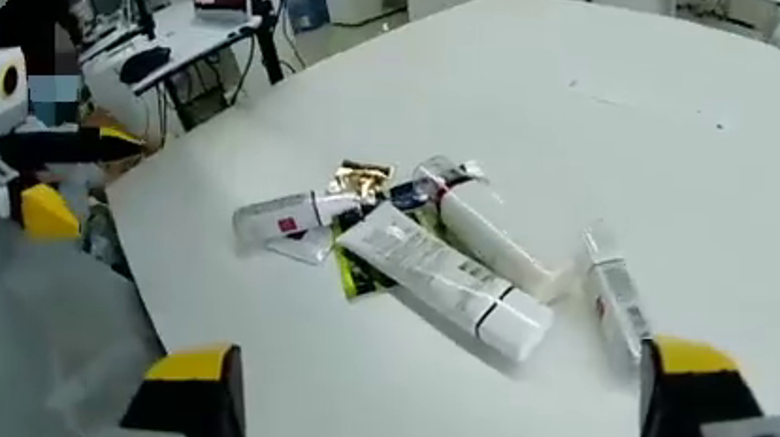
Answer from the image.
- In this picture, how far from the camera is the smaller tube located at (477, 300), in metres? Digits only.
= 0.250
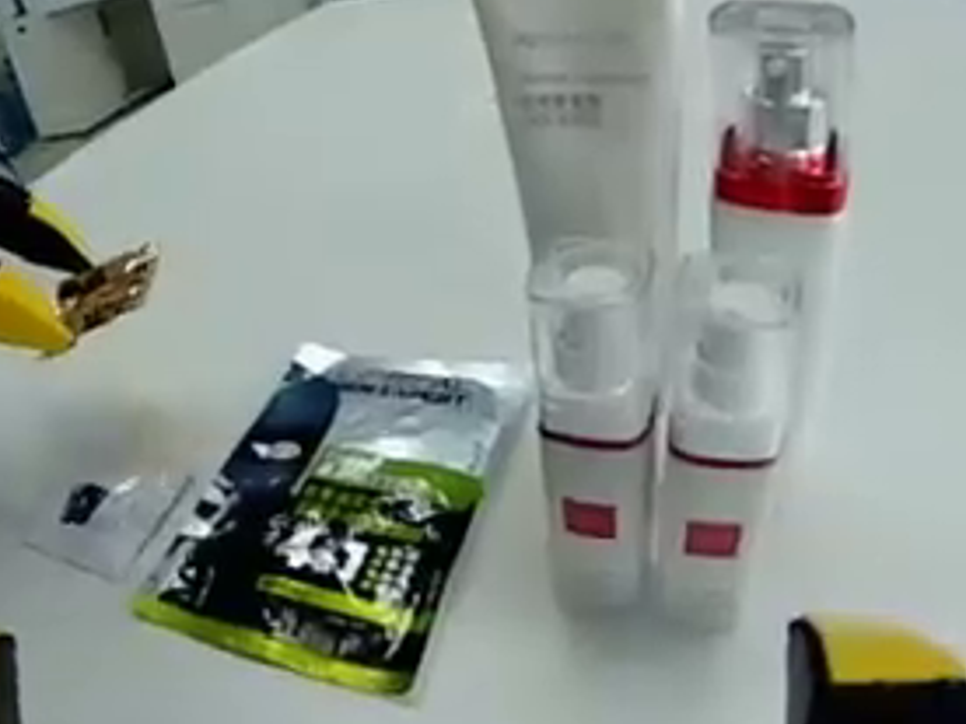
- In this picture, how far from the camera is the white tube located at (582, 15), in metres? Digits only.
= 0.177
